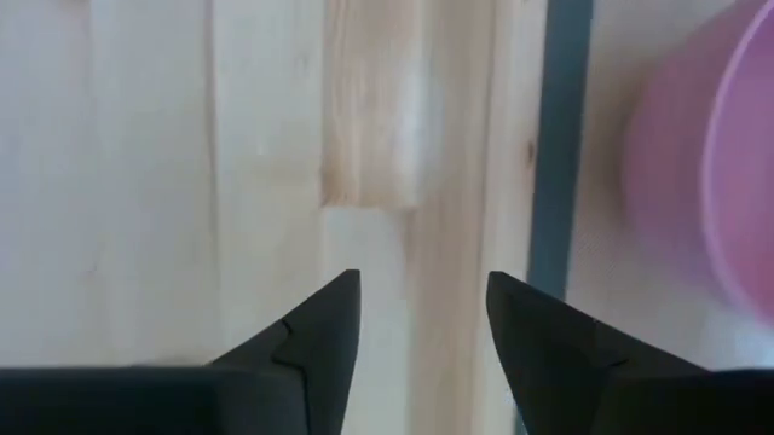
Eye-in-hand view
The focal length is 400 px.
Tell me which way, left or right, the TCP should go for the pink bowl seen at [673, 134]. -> right
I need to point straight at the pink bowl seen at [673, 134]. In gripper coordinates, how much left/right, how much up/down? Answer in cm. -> right by 8.9, then up by 3.6
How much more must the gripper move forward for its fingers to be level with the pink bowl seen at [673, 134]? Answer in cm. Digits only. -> 4.3
